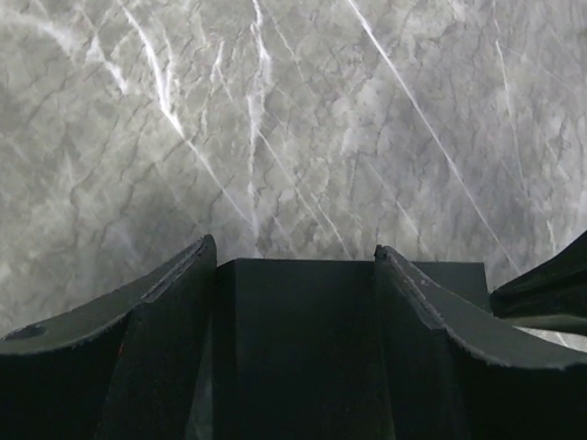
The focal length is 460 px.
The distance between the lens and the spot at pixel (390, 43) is 214 millimetres.
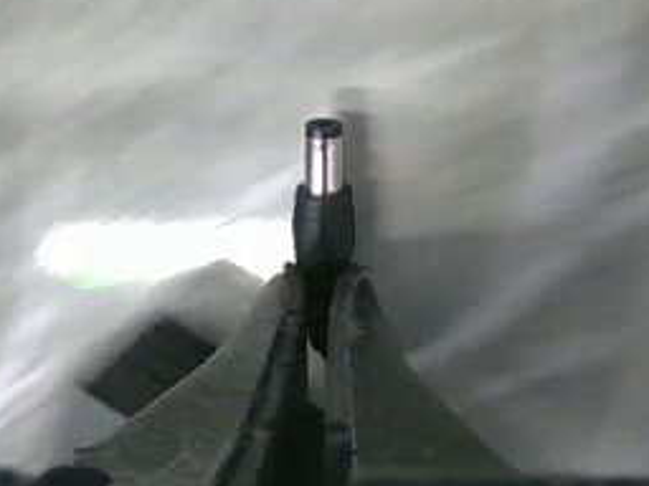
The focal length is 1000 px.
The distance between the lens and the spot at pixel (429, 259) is 145 millimetres.
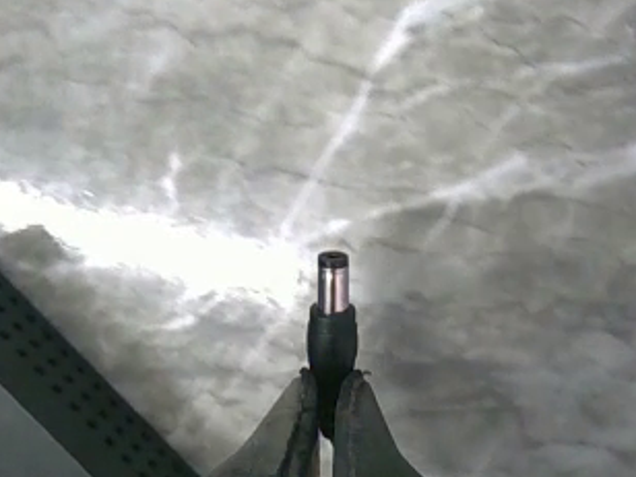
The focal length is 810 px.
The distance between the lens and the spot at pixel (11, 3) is 162 millimetres.
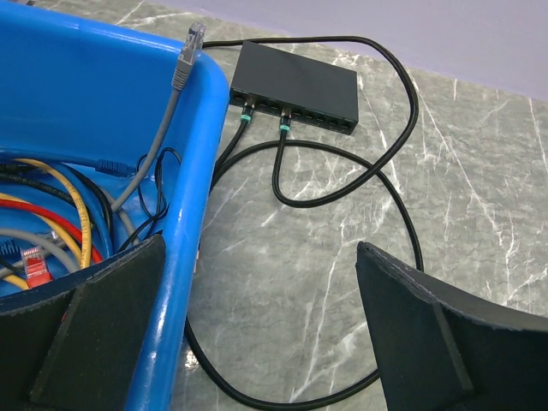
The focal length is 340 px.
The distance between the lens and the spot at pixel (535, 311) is 348 millimetres.
